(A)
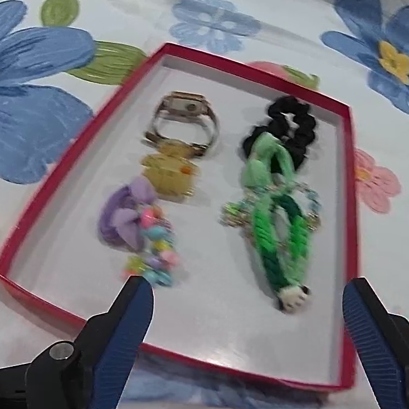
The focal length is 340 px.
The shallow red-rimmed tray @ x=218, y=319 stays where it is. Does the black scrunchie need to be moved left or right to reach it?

Left

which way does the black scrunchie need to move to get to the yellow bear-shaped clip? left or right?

Left

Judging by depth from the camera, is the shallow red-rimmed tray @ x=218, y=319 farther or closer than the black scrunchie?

Closer

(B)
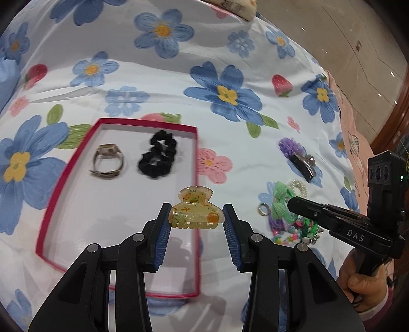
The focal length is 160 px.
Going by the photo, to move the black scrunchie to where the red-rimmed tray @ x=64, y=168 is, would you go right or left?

Left

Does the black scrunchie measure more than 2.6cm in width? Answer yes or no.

Yes

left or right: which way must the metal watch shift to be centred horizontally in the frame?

Right

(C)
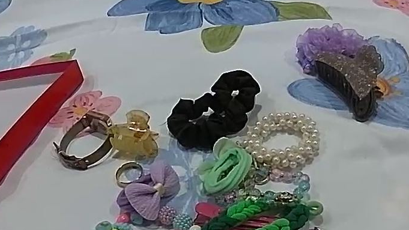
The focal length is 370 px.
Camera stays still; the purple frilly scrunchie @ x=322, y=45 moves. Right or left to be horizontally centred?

Left

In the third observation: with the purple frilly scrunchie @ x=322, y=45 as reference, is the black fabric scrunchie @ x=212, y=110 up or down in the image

Down

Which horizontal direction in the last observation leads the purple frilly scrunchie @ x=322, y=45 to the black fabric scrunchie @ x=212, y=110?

Left

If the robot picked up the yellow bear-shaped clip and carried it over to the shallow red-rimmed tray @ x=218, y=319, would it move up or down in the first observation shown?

Down

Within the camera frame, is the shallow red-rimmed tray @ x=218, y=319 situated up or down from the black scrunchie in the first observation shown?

Down

